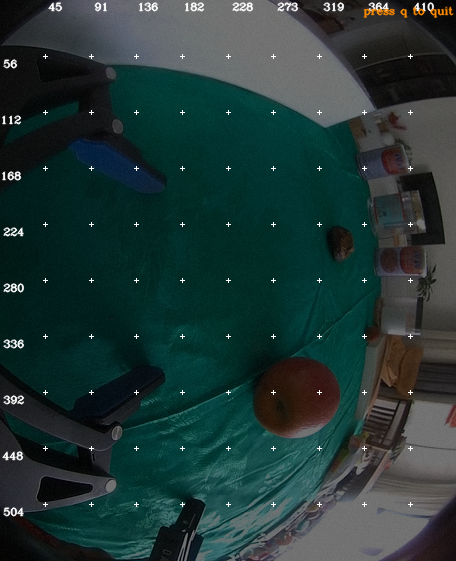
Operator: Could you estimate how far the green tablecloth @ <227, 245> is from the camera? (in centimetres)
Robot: The depth is 14.7 centimetres.
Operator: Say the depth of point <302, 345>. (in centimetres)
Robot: Looks like 20.2 centimetres.
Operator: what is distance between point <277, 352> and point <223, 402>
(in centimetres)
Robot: Somewhere around 6.5 centimetres.
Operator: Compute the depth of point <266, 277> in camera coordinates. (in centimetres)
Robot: Close to 17.0 centimetres.
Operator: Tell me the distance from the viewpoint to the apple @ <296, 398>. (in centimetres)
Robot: 12.4 centimetres from the camera.
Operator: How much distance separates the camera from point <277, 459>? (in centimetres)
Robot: I'd estimate 19.1 centimetres.
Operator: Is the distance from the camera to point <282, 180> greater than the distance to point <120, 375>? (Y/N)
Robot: Y
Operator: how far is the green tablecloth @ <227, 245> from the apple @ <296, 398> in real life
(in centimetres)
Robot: I get 11.5 centimetres.
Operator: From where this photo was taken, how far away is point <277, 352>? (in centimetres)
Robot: That's 17.9 centimetres.
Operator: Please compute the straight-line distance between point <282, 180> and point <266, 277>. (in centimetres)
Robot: 9.6 centimetres or so.
